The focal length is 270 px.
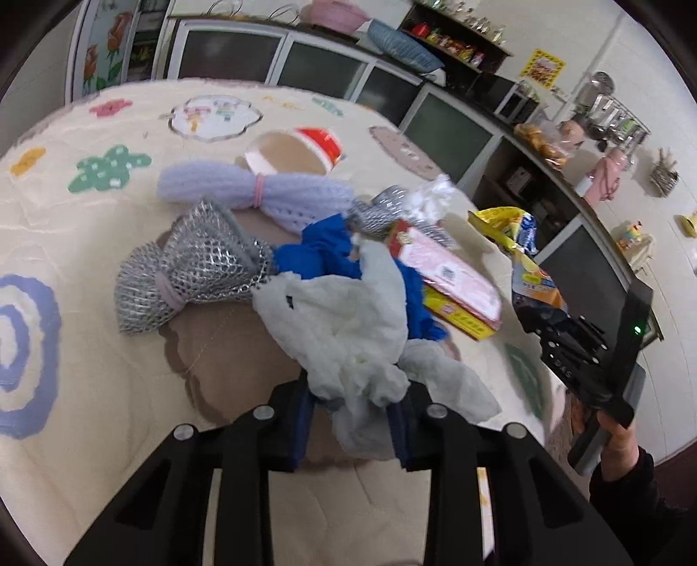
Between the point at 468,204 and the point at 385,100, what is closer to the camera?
the point at 468,204

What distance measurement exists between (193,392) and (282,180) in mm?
155

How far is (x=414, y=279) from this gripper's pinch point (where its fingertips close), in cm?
7.5

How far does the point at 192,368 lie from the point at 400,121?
1842mm

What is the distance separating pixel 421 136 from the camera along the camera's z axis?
1.34 meters

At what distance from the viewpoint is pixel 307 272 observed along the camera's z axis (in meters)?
0.14

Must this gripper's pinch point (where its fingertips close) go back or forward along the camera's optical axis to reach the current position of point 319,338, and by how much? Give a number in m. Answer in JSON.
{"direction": "back", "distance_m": 0.034}

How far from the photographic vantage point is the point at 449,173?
126.1 centimetres

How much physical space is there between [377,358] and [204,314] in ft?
0.34

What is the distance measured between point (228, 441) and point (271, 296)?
0.06 meters

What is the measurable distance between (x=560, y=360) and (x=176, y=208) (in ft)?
1.15

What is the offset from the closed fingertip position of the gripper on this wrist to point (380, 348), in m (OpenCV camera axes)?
(0.012, -0.015, -0.030)

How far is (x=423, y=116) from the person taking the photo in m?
1.28

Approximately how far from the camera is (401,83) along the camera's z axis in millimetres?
1178

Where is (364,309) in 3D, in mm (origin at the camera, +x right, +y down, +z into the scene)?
(6, 5, 100)

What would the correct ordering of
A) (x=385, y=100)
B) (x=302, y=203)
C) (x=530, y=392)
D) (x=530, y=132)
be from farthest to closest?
(x=385, y=100)
(x=530, y=132)
(x=530, y=392)
(x=302, y=203)

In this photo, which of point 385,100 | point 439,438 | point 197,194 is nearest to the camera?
point 439,438

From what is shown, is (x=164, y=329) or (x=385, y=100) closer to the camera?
(x=164, y=329)

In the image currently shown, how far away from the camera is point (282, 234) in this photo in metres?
0.20

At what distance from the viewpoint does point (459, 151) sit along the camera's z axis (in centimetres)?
117.3

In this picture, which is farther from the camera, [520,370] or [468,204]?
[468,204]

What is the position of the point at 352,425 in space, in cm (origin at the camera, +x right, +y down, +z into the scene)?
(0.1, 4.9, 9.3)

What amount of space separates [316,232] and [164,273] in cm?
8.8

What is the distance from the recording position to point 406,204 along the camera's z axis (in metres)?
0.25

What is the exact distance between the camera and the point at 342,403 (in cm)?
9.6

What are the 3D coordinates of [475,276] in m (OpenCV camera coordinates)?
(0.114, -0.018, 0.222)

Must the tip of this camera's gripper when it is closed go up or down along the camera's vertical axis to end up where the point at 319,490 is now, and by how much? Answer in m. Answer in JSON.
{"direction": "down", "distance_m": 0.062}
